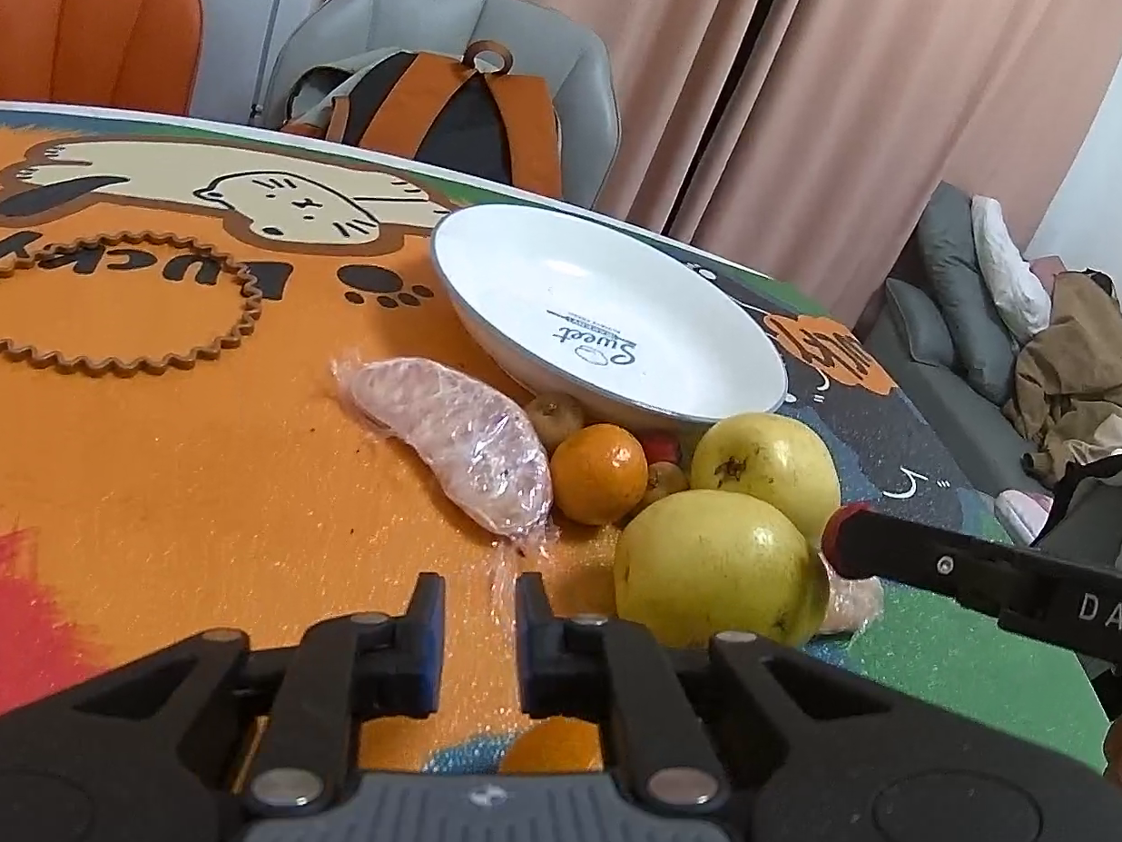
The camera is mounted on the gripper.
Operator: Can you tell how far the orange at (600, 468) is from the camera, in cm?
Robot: 24
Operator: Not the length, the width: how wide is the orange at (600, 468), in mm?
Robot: 36
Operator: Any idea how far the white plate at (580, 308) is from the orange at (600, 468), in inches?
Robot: 7
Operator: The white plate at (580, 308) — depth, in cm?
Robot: 40
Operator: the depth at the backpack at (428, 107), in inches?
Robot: 29
